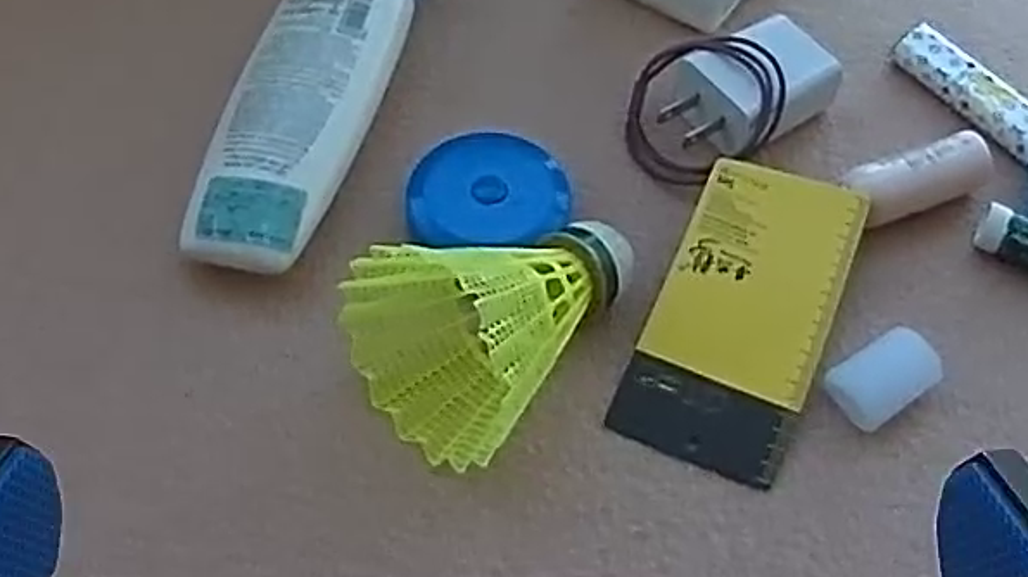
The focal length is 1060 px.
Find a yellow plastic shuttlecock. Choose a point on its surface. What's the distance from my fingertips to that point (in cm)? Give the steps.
Where the fingertips would meet: at (499, 408), depth ≈ 13.1 cm
Yellow plastic shuttlecock: at (413, 315), depth ≈ 27.6 cm
Ahead = object depth − fingertip depth = 27.6 − 13.1 = 14.5 cm
Right of the fingertips ≈ -2.3 cm
Down from the fingertips ≈ 1.4 cm
Total distance = √(ahead² + right² + down²) = √(14.5² + (-2.3)² + 1.4²) = 14.7 cm
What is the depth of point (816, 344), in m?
0.29
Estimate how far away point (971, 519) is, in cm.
9.9
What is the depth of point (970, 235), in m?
0.33
